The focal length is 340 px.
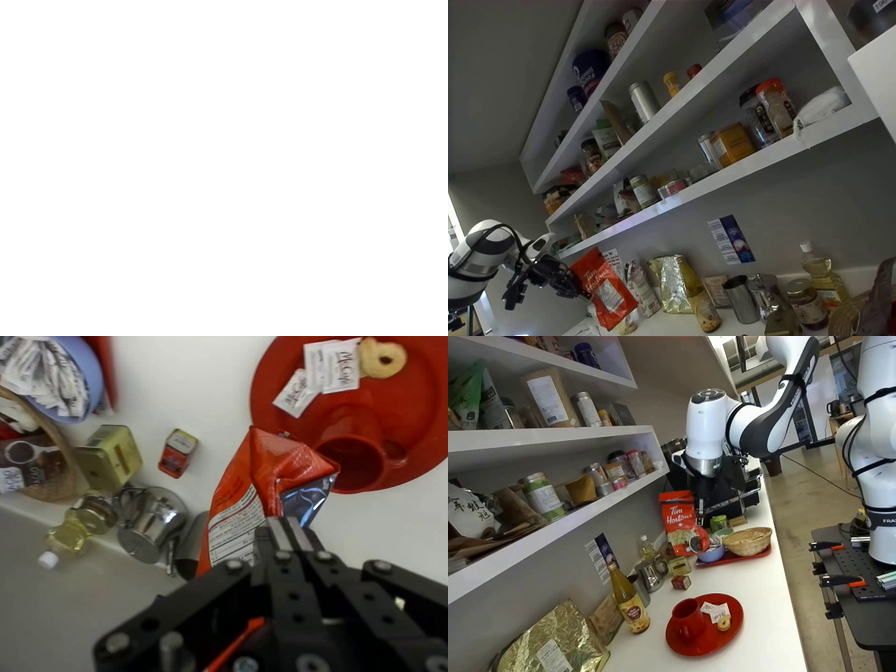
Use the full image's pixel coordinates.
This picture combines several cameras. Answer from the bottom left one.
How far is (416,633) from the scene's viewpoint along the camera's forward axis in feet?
0.274

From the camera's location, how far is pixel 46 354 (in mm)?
450

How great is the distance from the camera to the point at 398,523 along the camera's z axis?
0.557m

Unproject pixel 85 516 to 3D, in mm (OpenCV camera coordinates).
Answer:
(-256, 23, 631)

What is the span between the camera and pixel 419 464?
455 millimetres

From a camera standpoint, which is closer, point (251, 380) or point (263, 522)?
point (263, 522)

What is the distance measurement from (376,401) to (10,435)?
2.150 feet

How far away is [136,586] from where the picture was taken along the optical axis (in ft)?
2.201

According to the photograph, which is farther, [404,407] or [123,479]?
[123,479]

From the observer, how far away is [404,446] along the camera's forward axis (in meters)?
0.458

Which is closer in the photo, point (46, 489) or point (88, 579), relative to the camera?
point (88, 579)

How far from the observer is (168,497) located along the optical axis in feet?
2.182

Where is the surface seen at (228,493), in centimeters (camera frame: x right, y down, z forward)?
(0.3, -0.6, 20.6)

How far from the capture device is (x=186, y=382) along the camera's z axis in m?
0.514

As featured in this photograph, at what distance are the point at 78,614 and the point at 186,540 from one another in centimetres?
23.8

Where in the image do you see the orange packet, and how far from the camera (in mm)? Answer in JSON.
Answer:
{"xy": [233, 503], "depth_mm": 200}

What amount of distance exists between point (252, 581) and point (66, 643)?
587mm

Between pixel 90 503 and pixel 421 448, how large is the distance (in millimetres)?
541
